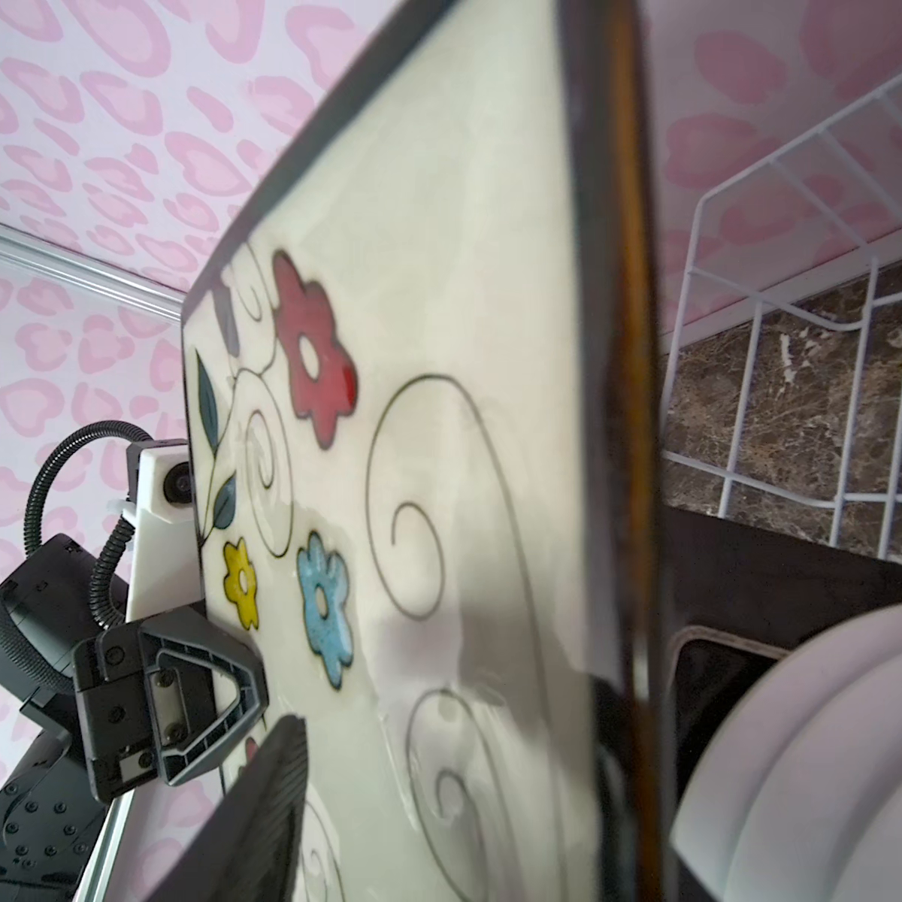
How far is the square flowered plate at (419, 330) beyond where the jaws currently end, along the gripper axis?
~0.9cm
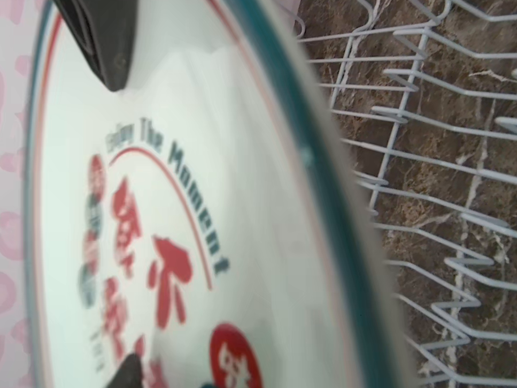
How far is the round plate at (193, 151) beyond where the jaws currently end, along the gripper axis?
~0.8cm
